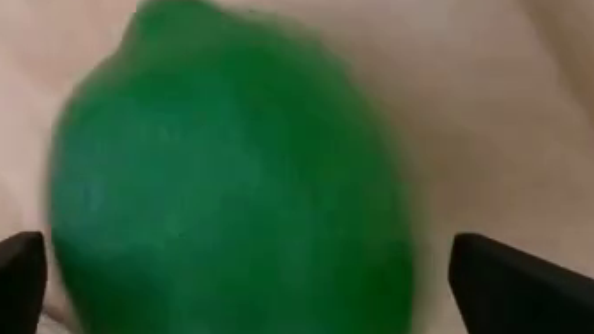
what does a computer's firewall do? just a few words filters network traffic
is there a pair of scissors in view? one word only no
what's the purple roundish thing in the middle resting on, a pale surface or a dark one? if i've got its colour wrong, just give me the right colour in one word green
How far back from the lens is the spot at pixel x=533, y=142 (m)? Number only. 0.126
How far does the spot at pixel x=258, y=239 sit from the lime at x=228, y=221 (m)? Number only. 0.005
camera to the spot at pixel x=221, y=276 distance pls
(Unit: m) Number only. 0.089
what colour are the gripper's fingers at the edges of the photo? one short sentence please the gripper's fingers are black.
